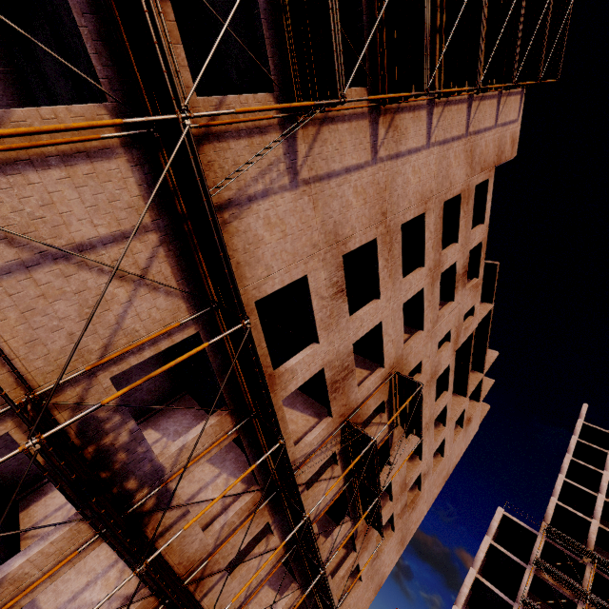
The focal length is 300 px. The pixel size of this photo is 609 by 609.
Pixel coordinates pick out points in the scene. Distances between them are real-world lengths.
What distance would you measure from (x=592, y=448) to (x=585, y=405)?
8072 millimetres

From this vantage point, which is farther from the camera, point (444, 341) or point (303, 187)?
point (444, 341)

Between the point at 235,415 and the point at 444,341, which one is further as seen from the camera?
the point at 444,341

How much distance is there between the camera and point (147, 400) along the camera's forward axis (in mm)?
15750

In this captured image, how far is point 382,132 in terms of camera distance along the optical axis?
11078mm

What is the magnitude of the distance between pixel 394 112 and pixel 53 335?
12475 millimetres

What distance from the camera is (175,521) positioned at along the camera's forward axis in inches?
352

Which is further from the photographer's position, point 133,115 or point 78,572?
point 78,572

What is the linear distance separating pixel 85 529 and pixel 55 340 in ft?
15.8

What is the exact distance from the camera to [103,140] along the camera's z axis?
18.8ft

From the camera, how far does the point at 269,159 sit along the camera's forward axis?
8.21 m

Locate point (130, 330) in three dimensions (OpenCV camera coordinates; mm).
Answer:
(-3908, 589, 6852)

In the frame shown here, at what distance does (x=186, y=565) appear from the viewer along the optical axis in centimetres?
962

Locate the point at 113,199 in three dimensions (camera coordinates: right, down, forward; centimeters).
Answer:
(-379, -209, 605)

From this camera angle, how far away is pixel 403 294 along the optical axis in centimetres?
1509

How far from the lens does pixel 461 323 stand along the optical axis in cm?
2200

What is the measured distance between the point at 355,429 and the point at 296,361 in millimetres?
5148

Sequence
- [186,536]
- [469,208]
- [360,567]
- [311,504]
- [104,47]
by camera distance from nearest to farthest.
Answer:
[104,47], [186,536], [311,504], [469,208], [360,567]

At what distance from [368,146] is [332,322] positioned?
6.47 metres

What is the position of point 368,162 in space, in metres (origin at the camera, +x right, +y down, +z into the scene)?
(2.31, -5.12, 10.97)

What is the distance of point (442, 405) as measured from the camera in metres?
23.4

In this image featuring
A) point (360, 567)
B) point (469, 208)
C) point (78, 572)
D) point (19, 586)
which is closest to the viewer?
point (19, 586)

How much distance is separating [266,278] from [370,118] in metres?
6.72
